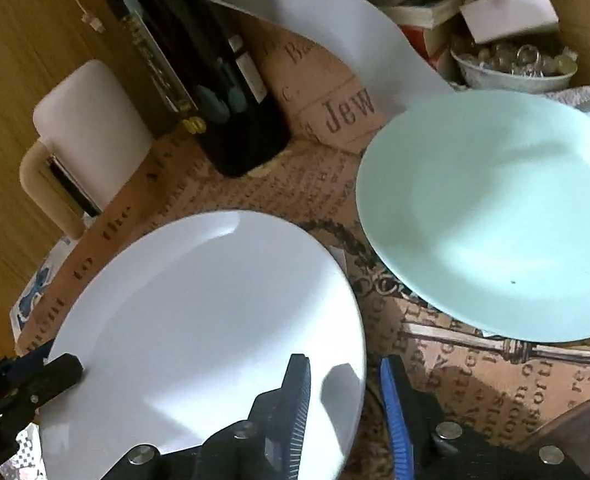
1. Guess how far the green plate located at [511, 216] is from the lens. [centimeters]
Around 15.6 cm
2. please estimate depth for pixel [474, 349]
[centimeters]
Around 12.2 cm
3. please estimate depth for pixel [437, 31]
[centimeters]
Around 21.2 cm
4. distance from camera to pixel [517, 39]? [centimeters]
Around 18.9 cm
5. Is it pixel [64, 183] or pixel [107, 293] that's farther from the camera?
Pixel [64, 183]
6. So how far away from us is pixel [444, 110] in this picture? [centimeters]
Around 21.6 cm
